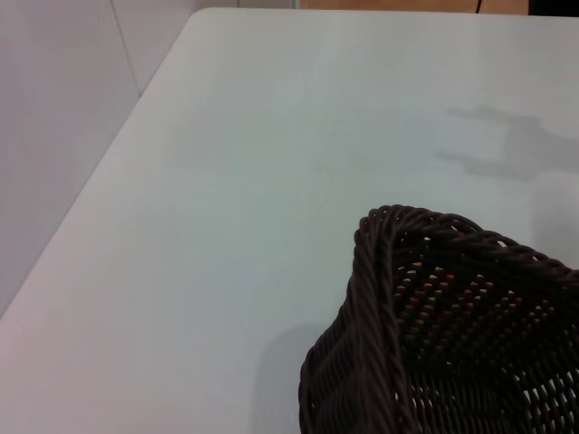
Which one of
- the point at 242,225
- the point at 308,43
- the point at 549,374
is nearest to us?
the point at 549,374

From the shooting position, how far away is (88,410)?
1.326 feet

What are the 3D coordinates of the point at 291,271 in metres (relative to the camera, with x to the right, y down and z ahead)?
(0.007, 0.046, 0.478)

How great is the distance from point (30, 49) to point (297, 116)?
28.2cm

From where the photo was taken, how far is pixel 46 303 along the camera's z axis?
474 millimetres

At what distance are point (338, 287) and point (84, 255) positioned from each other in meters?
0.23

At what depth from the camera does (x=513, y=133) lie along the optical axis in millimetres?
585

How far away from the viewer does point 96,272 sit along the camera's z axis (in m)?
0.49

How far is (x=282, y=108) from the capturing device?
64.3 centimetres

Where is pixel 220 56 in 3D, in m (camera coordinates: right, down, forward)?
(-0.083, -0.216, 0.731)

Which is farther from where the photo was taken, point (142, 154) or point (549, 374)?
point (142, 154)

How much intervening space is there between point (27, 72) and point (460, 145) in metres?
0.42

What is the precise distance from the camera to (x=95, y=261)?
0.50 metres

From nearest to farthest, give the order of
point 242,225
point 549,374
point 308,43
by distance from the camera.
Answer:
point 549,374 < point 242,225 < point 308,43

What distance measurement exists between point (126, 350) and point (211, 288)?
0.08 meters

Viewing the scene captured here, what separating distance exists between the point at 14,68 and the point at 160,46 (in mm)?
293

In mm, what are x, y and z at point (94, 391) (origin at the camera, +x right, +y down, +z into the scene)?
(-140, 129, 414)

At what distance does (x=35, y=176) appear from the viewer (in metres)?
0.49

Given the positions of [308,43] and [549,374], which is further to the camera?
[308,43]

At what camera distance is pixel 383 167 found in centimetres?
56.2

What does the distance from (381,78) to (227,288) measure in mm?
348

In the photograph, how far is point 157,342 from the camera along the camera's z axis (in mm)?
439
